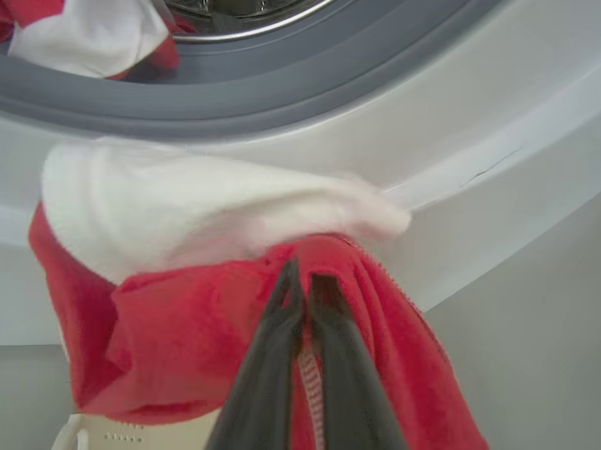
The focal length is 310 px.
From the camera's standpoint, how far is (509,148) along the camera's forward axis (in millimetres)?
160

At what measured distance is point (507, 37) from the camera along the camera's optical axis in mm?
124

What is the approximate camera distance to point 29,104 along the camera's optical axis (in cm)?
13.0

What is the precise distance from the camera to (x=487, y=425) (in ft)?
1.365

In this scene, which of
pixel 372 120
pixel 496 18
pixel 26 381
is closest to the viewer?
pixel 496 18

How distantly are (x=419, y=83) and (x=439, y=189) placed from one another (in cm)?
6.8

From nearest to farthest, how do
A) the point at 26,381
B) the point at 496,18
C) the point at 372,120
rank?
the point at 496,18 → the point at 372,120 → the point at 26,381

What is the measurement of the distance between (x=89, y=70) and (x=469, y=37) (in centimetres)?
17.6

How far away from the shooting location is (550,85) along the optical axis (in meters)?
0.140

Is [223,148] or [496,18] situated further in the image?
[223,148]

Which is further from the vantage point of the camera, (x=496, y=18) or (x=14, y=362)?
(x=14, y=362)

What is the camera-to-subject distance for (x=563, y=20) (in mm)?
117

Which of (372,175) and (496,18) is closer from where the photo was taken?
(496,18)

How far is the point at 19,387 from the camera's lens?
1.052 feet

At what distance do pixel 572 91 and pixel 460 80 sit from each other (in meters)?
0.056

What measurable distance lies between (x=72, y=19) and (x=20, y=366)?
1.273ft

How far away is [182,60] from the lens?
0.166 meters

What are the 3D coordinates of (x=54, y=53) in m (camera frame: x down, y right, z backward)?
(-0.080, -0.115, -0.134)

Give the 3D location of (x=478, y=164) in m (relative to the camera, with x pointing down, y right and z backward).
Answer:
(-0.035, 0.102, -0.169)

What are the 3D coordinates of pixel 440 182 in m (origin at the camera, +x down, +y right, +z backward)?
(-0.025, 0.084, -0.180)

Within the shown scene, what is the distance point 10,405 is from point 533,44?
53.1cm

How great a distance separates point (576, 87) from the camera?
137 mm

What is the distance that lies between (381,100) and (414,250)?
14.1 centimetres
